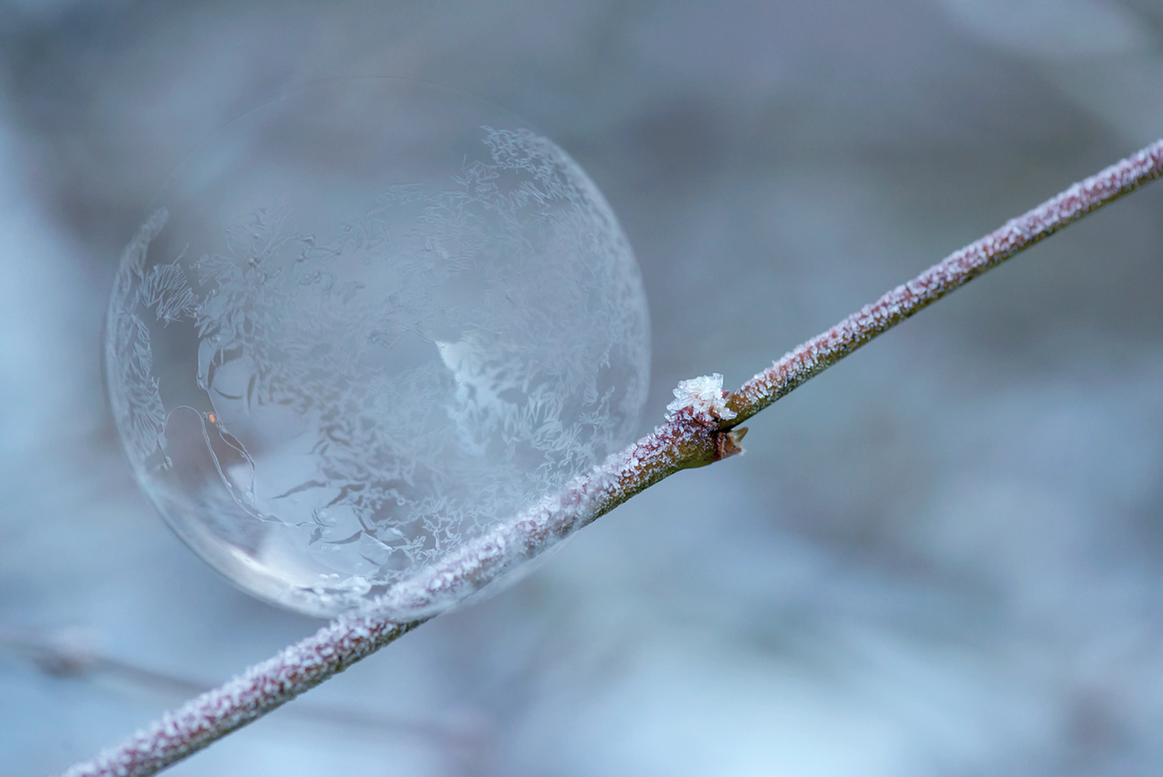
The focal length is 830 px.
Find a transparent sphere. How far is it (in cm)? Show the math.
Pixel: (371, 335)
Edge pixels: (139, 480), (599, 195)
Size in pixels = sqrt((599 - 139)**2 + (480 - 195)**2) = 541 px
Physical size ~ 3.9 cm
Depth = focal length * physical size / size in pixels = 830 * 3.9 / 541 = 6.0 cm
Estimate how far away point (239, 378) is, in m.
0.057
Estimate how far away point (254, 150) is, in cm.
6.4
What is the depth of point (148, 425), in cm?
6.1
